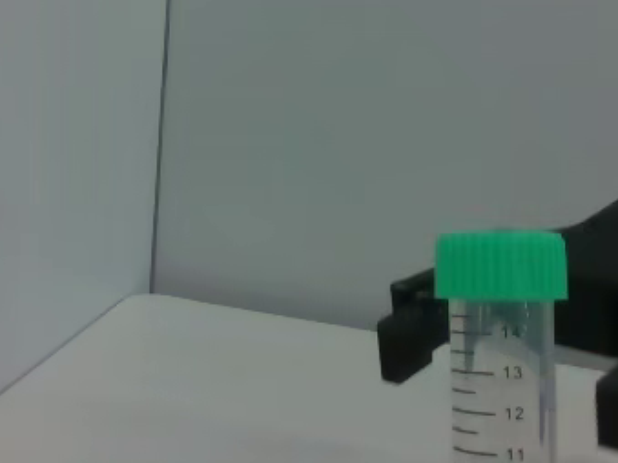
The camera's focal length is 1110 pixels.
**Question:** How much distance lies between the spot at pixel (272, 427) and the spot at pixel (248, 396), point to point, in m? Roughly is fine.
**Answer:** 0.04

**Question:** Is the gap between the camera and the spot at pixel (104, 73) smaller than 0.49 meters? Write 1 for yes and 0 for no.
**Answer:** 0

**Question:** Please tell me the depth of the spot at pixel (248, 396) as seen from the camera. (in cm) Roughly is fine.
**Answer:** 68

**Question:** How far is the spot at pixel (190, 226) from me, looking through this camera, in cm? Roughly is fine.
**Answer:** 83

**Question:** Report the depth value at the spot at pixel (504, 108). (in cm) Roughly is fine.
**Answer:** 76

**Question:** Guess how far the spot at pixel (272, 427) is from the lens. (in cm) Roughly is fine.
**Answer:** 64

